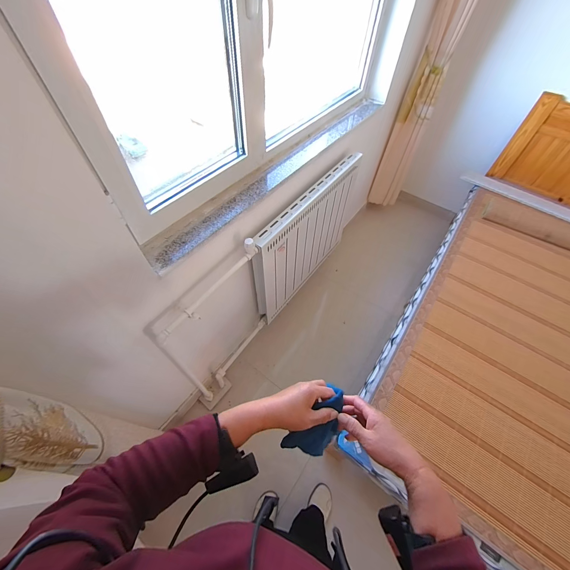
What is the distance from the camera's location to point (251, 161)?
96.3cm

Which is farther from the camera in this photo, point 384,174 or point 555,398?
point 384,174

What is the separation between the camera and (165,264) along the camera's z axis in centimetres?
75.7

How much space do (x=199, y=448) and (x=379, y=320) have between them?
1.453m

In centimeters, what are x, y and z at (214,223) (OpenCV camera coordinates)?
(-22.4, -19.6, 85.4)

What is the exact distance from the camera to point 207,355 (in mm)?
1283

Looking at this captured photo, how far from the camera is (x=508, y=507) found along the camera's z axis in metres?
0.810

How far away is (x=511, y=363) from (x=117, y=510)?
1319 mm

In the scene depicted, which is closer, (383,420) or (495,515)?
(383,420)

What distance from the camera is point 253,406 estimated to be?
396 millimetres

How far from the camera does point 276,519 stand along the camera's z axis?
1.118 meters

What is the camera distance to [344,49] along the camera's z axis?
49.21 inches

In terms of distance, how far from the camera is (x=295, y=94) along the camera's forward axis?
1339 millimetres

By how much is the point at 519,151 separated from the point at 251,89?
172.0 cm

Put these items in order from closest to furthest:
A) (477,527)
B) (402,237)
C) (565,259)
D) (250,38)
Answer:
(250,38), (477,527), (565,259), (402,237)

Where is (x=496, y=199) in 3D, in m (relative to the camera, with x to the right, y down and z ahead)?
(1.199, -0.488, 1.516)

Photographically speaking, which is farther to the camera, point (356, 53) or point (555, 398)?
point (356, 53)

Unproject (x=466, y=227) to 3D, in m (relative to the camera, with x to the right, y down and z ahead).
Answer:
(1.062, -0.337, 1.558)

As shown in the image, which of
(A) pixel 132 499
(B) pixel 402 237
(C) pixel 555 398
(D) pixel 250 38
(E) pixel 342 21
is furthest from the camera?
(B) pixel 402 237

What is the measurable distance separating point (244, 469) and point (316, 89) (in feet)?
5.247

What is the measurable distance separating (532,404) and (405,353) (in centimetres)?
45.6

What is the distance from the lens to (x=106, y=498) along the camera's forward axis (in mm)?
296

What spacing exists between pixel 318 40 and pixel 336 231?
888 millimetres
